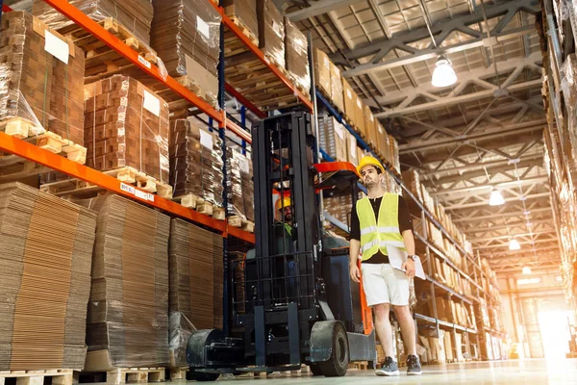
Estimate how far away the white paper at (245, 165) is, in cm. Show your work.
Opposite edges: (244, 156), (244, 172)
True span: about 21.2 cm
Span in pixels = 172 - 156 = 16 px
Focal length: about 540 px
Depth = focal length * true span / span in pixels = 540 * 21.2 / 16 = 715.5 cm
